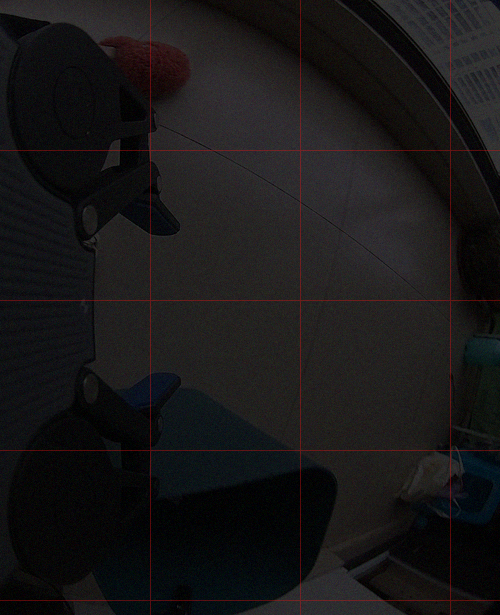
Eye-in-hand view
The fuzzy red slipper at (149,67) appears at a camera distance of 31.2 centimetres.
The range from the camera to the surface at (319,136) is 56.4 centimetres.
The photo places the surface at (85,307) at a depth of 6.0 centimetres.
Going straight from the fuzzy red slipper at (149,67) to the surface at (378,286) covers 67.4 centimetres.
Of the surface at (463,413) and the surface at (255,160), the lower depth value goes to the surface at (255,160).
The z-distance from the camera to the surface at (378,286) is 66.0 centimetres.
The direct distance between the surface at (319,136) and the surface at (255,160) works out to 20.8 centimetres.
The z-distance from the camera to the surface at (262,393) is 51.4 centimetres.
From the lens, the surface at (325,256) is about 57.4 centimetres away.
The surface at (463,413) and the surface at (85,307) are 160.7 centimetres apart.
